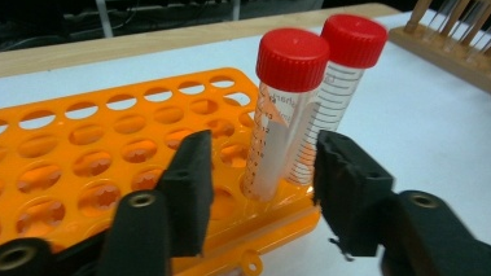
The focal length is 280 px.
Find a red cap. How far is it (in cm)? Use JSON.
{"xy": [292, 55], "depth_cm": 7.7}
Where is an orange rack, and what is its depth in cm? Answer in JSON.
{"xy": [64, 153], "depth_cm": 13.9}
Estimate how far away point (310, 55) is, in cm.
7.8
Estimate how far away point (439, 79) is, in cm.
32.4
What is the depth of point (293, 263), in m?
0.16
